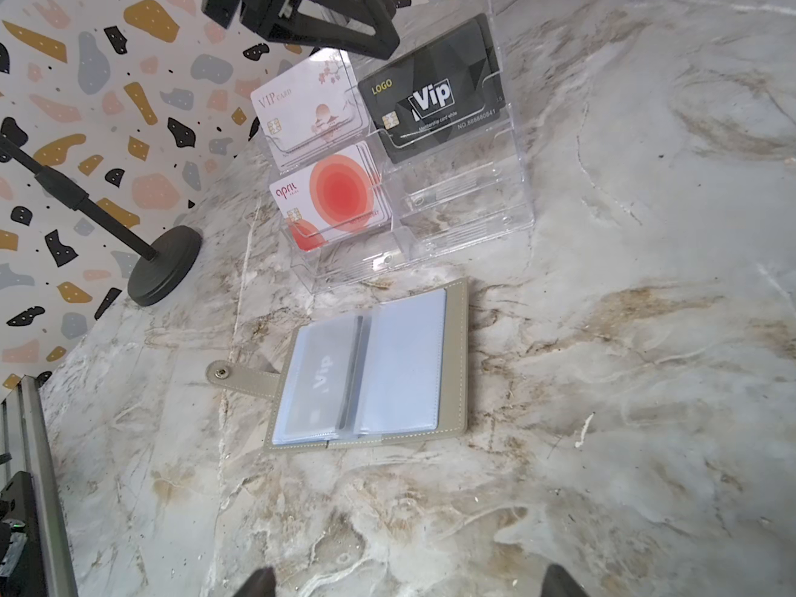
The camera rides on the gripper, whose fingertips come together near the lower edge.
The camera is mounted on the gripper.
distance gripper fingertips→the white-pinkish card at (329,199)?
About 11.5 inches from the white-pinkish card at (329,199).

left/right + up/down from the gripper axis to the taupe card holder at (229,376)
It's 6.0 inches left and 3.0 inches down.

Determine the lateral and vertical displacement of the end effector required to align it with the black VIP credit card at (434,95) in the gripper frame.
It needs 0.6 inches right and 4.4 inches up.

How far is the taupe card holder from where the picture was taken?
Roughly 13.4 inches.

